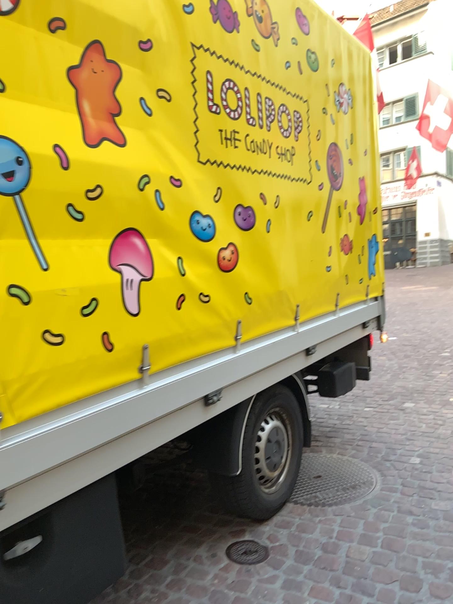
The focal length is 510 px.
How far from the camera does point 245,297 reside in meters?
2.23

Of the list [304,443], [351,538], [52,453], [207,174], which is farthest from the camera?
[304,443]

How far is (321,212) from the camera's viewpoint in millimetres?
2926

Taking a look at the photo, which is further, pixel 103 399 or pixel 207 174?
pixel 207 174

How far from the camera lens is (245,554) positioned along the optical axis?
7.52 ft

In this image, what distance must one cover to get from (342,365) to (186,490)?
4.49 feet

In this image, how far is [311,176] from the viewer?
2.81 metres

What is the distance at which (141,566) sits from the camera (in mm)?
2242

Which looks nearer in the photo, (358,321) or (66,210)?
(66,210)

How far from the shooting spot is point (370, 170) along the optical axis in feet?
12.2

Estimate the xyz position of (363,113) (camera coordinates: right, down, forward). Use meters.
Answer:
(0.96, -1.32, 3.56)

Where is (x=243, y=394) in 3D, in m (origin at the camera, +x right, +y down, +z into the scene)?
(0.07, 0.42, 2.26)

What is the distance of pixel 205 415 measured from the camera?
2.00 meters

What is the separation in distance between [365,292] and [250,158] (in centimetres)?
184

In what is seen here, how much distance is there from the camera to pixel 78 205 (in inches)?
57.1

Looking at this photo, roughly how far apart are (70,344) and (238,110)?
1.29m

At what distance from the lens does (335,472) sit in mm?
3078

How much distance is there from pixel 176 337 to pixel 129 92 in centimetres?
85

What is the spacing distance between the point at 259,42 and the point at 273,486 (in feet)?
7.06

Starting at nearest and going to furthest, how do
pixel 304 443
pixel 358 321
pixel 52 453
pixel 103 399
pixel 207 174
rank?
pixel 52 453 → pixel 103 399 → pixel 207 174 → pixel 304 443 → pixel 358 321

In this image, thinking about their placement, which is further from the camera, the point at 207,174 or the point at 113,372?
the point at 207,174

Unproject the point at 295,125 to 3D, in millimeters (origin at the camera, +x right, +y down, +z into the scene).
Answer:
(352, -913, 2633)

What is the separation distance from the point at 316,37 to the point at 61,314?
235cm
